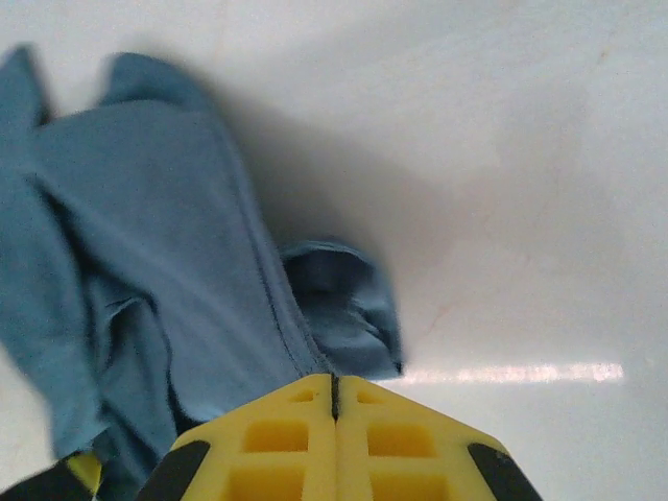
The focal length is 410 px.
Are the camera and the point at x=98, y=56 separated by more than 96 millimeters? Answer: Yes.
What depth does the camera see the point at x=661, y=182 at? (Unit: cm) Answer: It's roughly 14.5 centimeters from the lens.
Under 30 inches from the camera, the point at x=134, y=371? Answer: Yes.
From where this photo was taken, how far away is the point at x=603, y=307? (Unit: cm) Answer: 16.4 centimeters, roughly.
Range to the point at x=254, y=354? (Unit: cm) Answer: It's about 21.1 centimeters away.
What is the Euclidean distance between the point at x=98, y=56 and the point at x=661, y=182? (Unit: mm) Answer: About 287 millimeters, straight-line.
